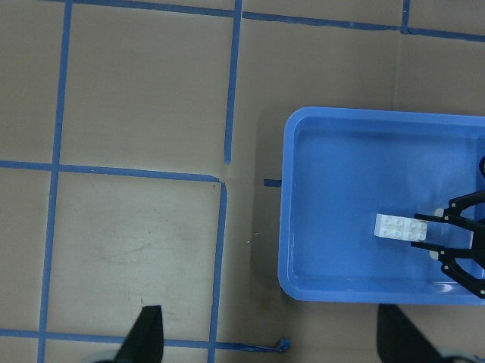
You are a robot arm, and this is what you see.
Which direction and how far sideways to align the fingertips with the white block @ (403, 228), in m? I'd say 0.211 metres to the right.
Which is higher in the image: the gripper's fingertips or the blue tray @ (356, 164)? The blue tray @ (356, 164) is higher in the image.
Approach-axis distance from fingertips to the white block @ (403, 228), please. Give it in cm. 33.8 centimetres more.
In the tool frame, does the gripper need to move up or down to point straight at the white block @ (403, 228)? Go down.
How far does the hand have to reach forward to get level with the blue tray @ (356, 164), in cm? Close to 36.7 centimetres.
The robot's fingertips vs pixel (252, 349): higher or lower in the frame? The robot's fingertips are higher in the frame.
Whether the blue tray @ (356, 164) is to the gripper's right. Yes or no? Yes
